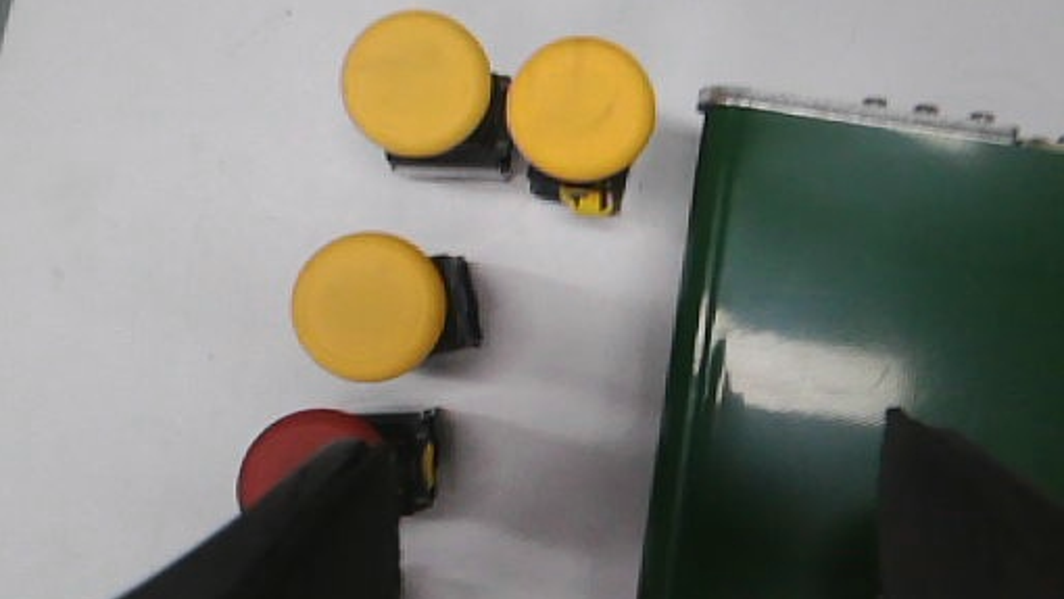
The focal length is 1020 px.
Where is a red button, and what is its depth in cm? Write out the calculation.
Location: (295, 437)
Edges: (238, 477), (357, 417)
Size in pixels = sqrt((357 - 238)**2 + (477 - 417)**2) = 133 px
Real size ~ 3.2 cm
Distance = focal length * real size / size in pixels = 1020 * 3.2 / 133 = 24.5 cm
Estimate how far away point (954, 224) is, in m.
0.263
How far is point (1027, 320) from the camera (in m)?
0.261
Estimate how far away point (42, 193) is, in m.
0.334
